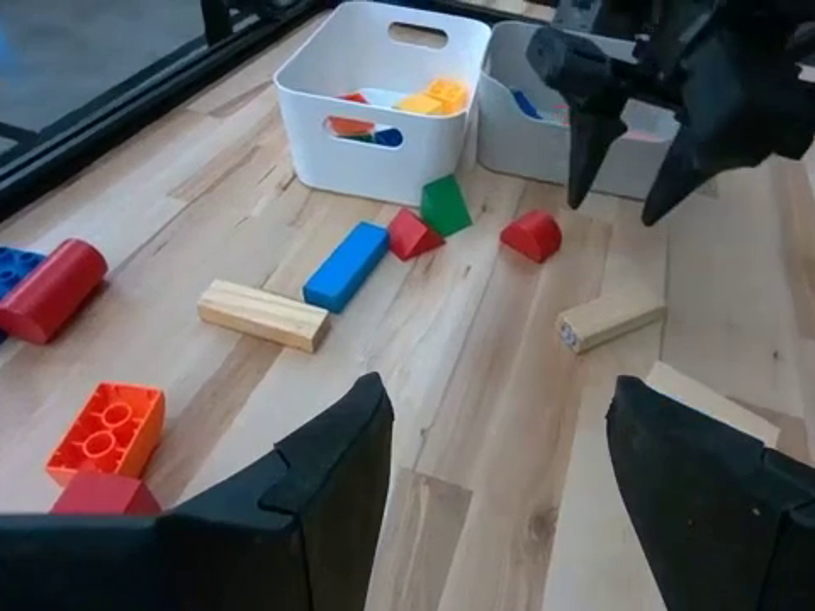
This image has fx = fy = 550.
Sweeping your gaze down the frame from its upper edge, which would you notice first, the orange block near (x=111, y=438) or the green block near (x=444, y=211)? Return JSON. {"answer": "the green block"}
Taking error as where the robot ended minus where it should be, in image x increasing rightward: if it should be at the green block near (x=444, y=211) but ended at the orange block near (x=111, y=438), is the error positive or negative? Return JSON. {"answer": "negative"}
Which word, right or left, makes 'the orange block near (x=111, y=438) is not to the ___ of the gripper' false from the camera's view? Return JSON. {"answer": "left"}
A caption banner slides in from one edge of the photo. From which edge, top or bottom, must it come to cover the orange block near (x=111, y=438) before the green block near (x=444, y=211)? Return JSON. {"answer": "bottom"}
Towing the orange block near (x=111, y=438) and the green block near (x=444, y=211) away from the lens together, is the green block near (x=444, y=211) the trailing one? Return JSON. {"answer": "no"}
